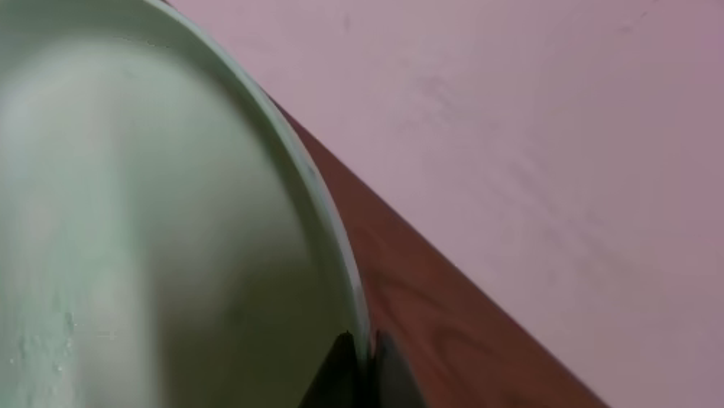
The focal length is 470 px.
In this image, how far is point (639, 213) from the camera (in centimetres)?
43.8

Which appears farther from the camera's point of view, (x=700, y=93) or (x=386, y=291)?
(x=386, y=291)

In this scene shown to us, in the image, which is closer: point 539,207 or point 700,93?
point 700,93

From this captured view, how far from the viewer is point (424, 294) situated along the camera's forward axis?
0.510 meters

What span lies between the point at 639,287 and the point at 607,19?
268mm

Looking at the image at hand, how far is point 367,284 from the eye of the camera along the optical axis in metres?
0.472

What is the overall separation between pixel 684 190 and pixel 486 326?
0.796 feet

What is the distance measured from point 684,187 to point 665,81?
99 mm

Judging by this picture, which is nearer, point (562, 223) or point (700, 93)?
point (700, 93)

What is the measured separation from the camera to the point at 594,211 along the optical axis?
45.3 cm

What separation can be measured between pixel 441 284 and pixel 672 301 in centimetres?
23.1

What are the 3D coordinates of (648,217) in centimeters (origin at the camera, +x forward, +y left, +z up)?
(43.8, -26.8, -1.3)

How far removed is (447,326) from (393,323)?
7.2 centimetres

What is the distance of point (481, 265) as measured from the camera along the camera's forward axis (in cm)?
53.6

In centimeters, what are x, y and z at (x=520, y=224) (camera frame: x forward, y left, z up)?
(49.1, -16.6, -2.2)

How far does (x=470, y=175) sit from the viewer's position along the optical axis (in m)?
0.485

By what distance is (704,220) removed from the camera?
0.420m

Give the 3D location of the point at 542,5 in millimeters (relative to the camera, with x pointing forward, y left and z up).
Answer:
(383, -148, 163)

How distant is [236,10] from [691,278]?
0.529 meters

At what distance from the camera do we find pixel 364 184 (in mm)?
543

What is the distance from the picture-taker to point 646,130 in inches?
15.78
